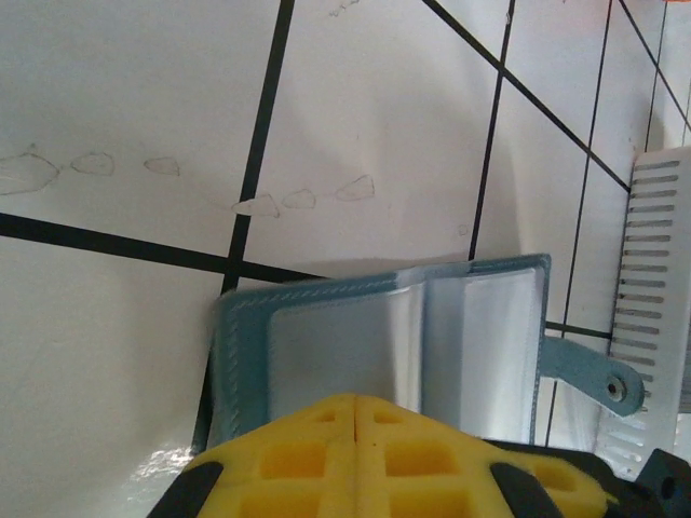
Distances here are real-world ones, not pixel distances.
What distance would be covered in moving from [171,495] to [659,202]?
0.317 m

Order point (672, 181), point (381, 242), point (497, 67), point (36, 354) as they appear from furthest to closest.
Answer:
point (672, 181) > point (497, 67) > point (381, 242) > point (36, 354)

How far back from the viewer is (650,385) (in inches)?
9.99

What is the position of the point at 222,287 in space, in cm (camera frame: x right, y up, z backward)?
(-2.9, -0.6, -10.2)

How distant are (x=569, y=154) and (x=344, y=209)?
15.8cm

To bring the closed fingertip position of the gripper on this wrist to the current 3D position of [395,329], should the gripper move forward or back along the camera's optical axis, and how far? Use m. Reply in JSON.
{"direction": "forward", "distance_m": 0.044}

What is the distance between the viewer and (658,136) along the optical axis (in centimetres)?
32.2

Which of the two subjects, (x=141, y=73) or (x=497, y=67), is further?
(x=497, y=67)

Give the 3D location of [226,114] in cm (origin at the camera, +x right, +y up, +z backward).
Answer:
(-2.7, 3.4, -9.9)

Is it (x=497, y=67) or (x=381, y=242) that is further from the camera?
(x=497, y=67)

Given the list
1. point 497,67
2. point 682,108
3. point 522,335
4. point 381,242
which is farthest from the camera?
point 682,108

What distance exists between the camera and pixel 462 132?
15.9 cm

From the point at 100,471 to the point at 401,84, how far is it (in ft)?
0.429

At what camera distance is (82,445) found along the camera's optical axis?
0.084m

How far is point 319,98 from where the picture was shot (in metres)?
0.116

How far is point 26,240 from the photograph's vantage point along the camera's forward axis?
0.250 feet

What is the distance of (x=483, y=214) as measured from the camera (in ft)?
0.565

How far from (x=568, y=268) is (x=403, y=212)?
137mm

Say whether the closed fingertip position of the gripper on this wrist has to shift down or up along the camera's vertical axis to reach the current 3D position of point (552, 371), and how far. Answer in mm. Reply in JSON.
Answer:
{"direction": "down", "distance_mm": 20}

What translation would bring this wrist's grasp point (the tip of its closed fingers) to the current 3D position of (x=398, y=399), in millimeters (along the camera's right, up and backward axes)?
(17, -12, -49)

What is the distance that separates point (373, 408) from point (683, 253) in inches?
10.31

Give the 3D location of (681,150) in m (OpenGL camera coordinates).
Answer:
(0.212, 0.070, -0.265)

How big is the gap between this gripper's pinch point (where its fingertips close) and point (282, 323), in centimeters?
3.0

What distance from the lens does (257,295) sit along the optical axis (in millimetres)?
105

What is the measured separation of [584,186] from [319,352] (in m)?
0.198

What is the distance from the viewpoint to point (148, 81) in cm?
8.7

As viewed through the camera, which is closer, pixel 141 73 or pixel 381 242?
pixel 141 73
